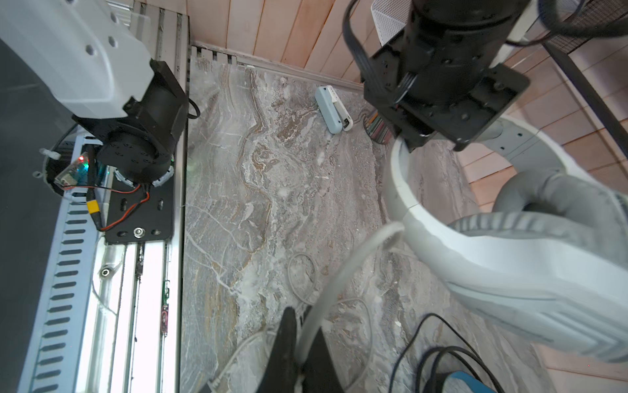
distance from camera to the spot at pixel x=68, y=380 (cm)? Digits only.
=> 20.2
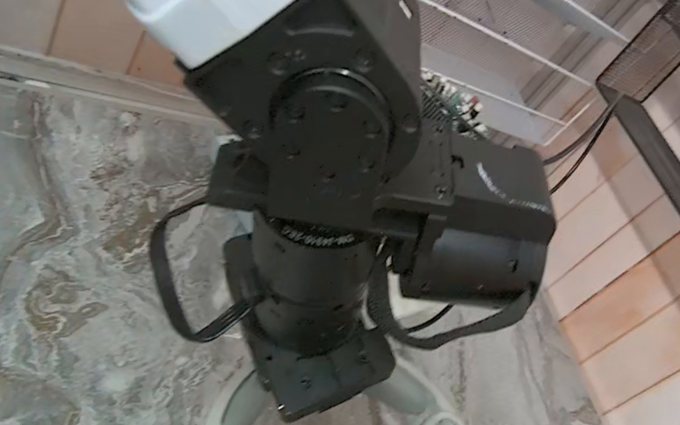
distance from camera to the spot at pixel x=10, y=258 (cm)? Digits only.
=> 48.7
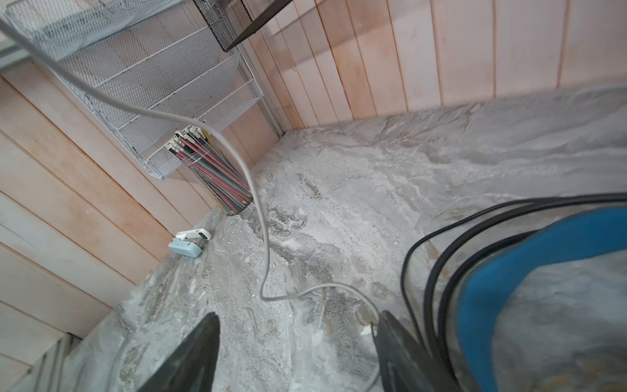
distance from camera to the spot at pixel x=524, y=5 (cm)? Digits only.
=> 32.4
